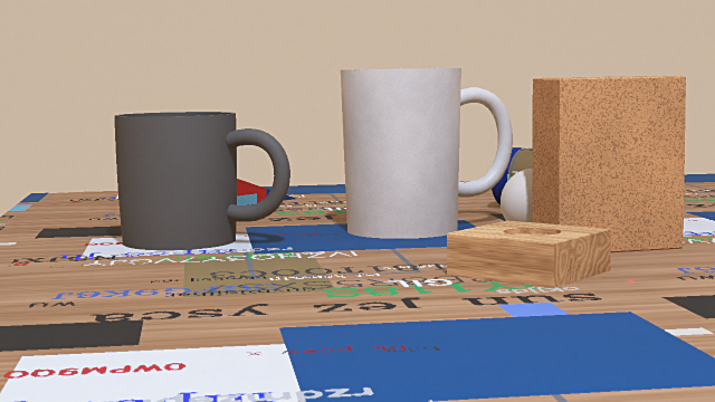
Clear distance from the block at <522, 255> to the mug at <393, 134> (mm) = 96
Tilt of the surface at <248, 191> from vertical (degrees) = 0
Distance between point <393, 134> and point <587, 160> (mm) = 127
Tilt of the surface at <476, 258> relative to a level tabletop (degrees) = 90
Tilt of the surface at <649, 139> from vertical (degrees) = 0
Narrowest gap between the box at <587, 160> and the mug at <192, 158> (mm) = 144
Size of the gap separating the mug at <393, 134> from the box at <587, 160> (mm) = 66
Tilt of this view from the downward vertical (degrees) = 83
